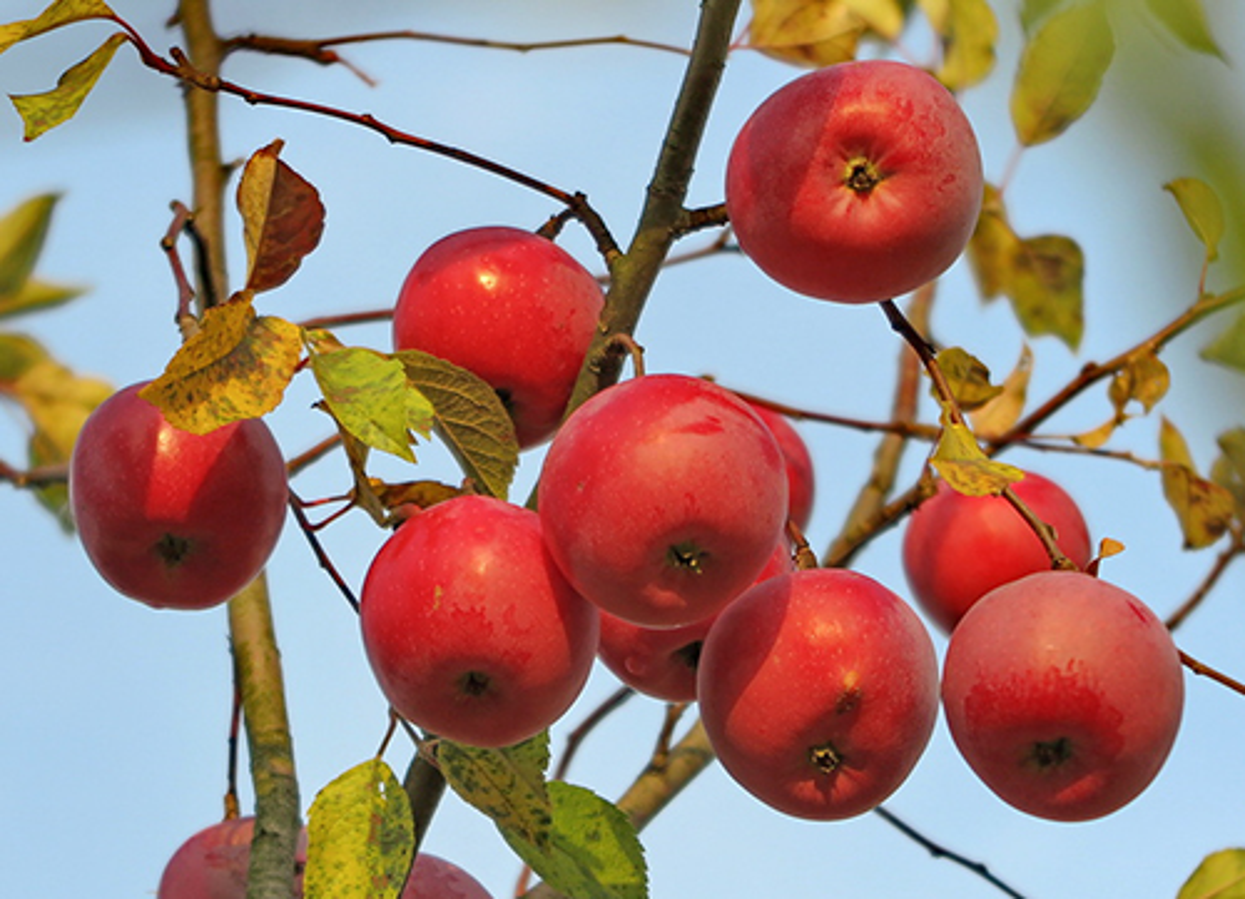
the sunlit leaf at pixel (x=227, y=369), width
No need to be exact.
29 millimetres.

From the camera, how far is the sunlit leaf at pixel (x=227, y=369)? No need to be exact.
608 millimetres.

How wide do my fingers need to spread to hold the ripe apple at pixel (x=855, y=183)? No need to be exact.
68 millimetres.

Along the viewing direction, how far away is the ripe apple at pixel (x=855, y=183)? No need to be exact.
650 millimetres.

what is distance between the ripe apple at pixel (x=855, y=183) and the sunlit leaf at pixel (x=227, y=369)
No need to be exact.
184 millimetres.

